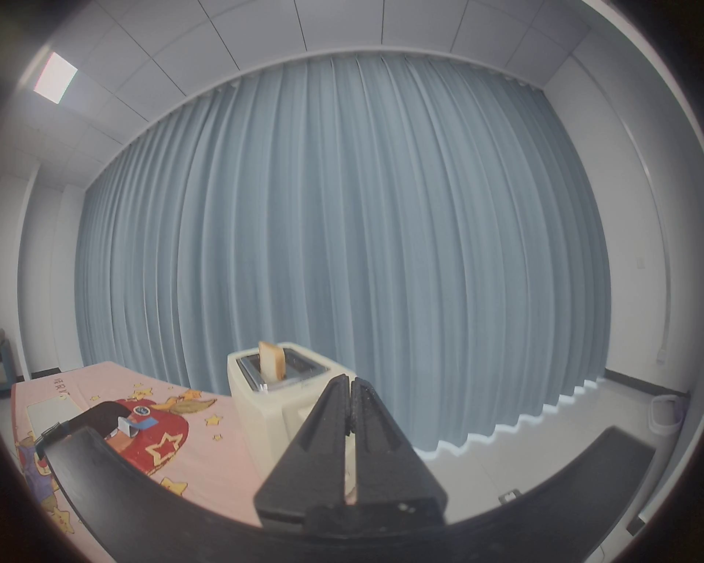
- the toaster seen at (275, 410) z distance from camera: 13.8 cm.
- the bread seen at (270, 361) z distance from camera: 20.2 cm.
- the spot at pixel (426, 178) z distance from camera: 80.6 cm.
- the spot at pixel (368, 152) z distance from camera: 83.6 cm.
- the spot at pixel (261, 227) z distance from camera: 87.3 cm.
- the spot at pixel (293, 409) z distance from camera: 14.7 cm.
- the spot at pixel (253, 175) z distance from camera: 90.3 cm.
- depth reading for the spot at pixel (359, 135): 86.0 cm.
